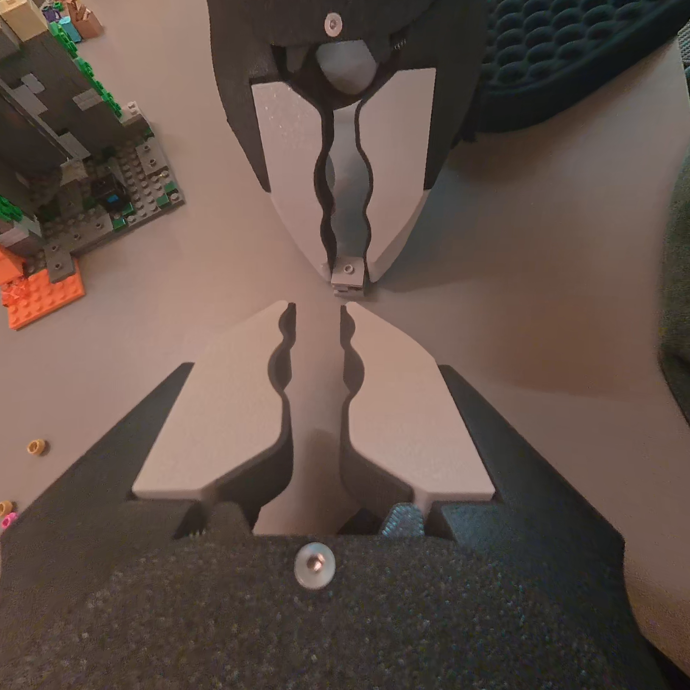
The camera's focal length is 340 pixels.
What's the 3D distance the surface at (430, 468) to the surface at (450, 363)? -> Best guess: 10.6 cm.
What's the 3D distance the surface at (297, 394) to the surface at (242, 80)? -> Best guess: 13.5 cm.
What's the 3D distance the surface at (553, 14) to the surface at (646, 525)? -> Best guess: 28.5 cm.
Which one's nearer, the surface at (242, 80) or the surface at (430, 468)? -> The surface at (430, 468) is closer to the camera.
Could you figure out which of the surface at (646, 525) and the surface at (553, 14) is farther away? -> The surface at (553, 14) lies farther out.
